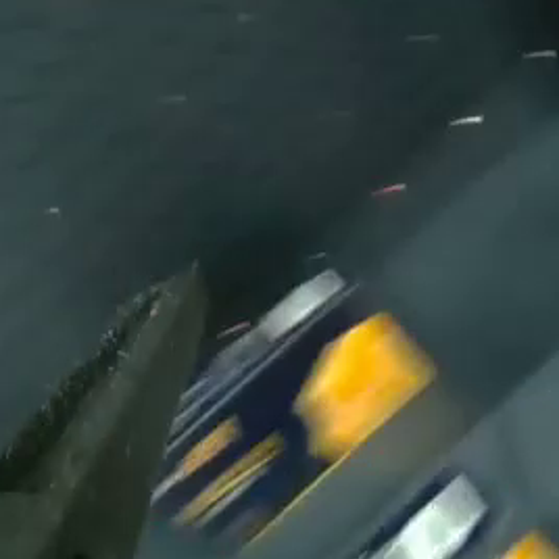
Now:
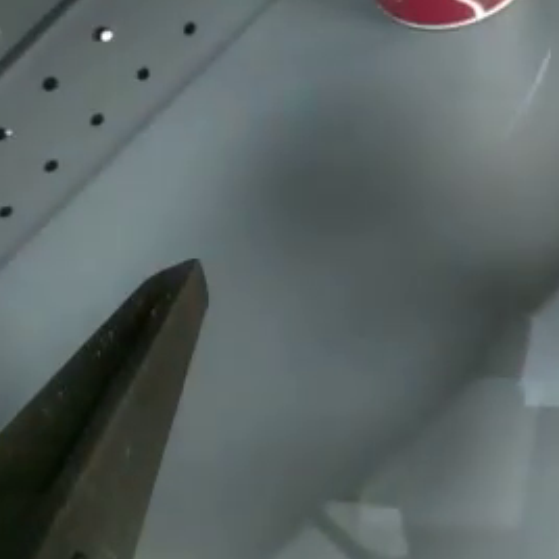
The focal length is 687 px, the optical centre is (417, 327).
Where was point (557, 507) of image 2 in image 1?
out of view
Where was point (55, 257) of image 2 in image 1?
[427, 249]
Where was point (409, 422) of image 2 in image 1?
out of view
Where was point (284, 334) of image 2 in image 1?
[553, 268]
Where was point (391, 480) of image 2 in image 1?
out of view
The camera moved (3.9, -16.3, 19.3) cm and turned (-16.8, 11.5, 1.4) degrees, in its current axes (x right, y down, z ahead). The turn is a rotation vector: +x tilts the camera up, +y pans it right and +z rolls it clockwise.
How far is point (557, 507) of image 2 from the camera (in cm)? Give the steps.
Same point in image 1: out of view, so can't triangulate
Depth by eye ≈ 18.1 cm
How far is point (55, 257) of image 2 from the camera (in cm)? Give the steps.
Same point in image 1: (427, 249)
Lens distortion: small
Without the rotation = (427, 249) rotated by (16.8, -11.5, -1.4) degrees = (277, 29)
Parallax in y = 29 − 257 = -228 px
Pixels from centre = 29 − 327 = -298 px
Depth = (focal length × move down − pixels from centre × move ahead) / parallax = (687 × (-16.3) − (-298) × 19.3) / (-228) = (-11198.1 − (-5751.4)) / (-228) = -5446.7 / (-228) = 23.9 cm
